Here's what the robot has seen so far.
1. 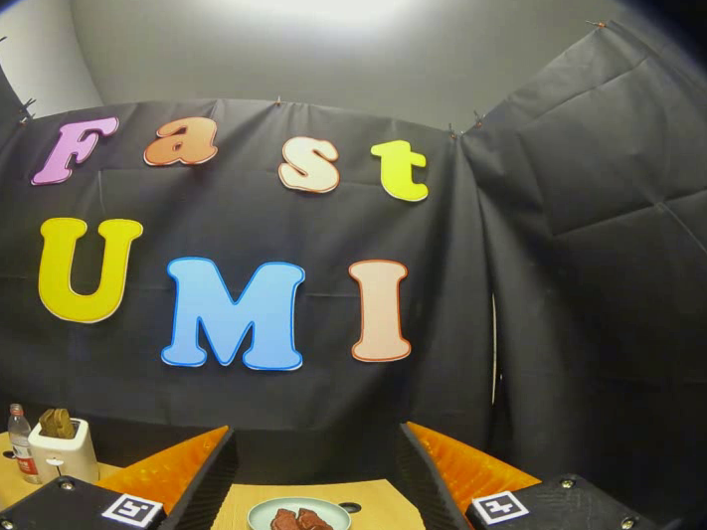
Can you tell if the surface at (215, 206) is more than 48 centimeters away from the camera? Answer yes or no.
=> Yes
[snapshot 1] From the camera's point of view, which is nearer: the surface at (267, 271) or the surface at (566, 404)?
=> The surface at (566, 404)
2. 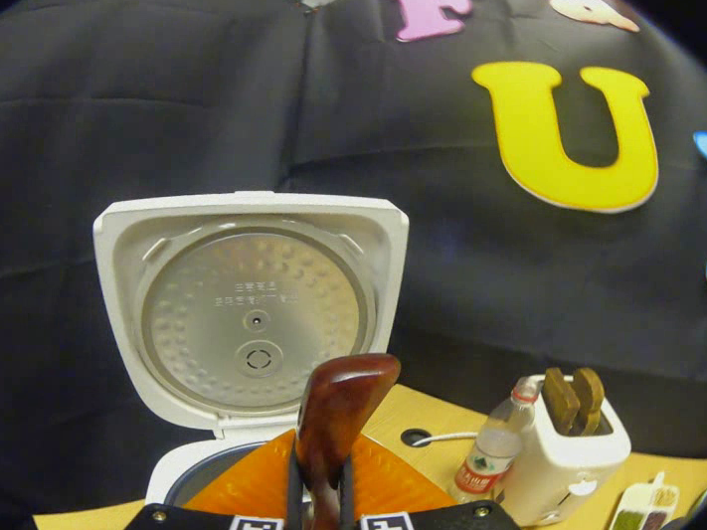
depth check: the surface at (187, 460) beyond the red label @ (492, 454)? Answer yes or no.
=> No
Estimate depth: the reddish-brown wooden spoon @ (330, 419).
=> 9.0 centimeters
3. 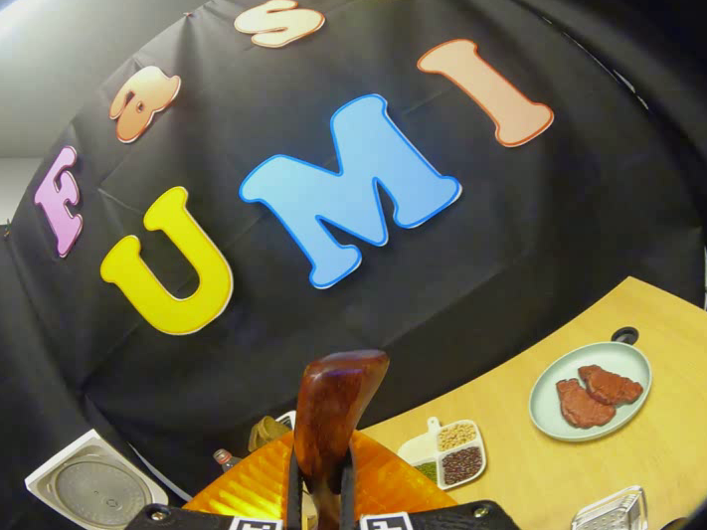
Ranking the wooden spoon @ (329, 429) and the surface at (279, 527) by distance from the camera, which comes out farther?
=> The wooden spoon @ (329, 429)
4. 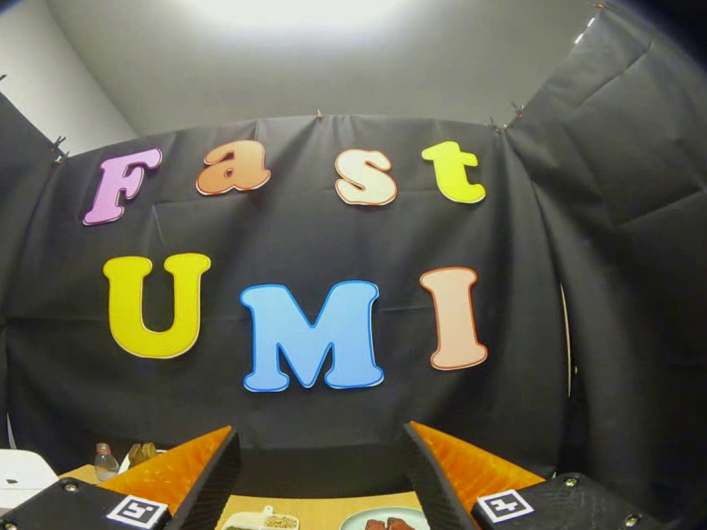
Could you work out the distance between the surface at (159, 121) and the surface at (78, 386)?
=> 264.3 centimeters
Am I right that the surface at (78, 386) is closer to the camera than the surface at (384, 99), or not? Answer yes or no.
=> Yes
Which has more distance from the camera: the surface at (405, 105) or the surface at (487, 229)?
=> The surface at (405, 105)
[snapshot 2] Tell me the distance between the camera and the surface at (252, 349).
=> 26.0 centimeters
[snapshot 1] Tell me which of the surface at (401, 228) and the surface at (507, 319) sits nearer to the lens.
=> The surface at (507, 319)
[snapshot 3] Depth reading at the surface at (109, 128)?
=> 63.6 centimeters
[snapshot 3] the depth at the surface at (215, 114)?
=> 62.0 centimeters
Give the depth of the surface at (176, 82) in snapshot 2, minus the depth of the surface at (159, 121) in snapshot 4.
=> -168.9 centimeters
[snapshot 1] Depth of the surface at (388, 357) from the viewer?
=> 84.8 centimeters
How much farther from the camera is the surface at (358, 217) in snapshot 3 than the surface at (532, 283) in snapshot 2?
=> 13.2 centimeters
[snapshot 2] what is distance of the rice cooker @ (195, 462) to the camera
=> 21.4 centimeters
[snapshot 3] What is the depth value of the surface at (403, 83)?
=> 57.7 centimeters
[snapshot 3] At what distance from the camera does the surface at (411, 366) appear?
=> 66.0 centimeters
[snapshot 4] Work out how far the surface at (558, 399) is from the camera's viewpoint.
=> 70.5 centimeters
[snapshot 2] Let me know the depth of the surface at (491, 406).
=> 54.9 centimeters
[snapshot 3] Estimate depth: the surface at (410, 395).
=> 66.9 centimeters
